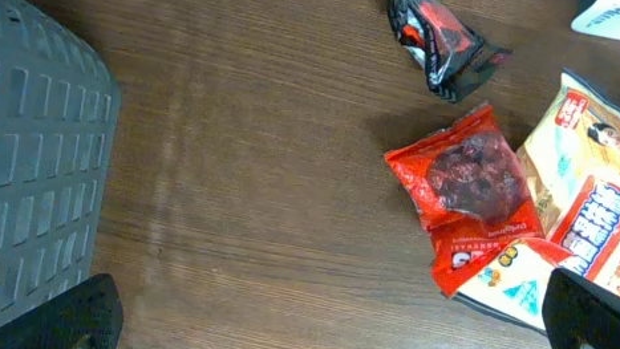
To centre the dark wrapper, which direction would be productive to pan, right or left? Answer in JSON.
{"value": "right"}

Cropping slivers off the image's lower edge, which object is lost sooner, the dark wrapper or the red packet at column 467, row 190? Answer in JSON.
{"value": "the red packet"}

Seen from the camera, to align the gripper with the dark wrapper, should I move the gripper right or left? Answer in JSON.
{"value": "right"}

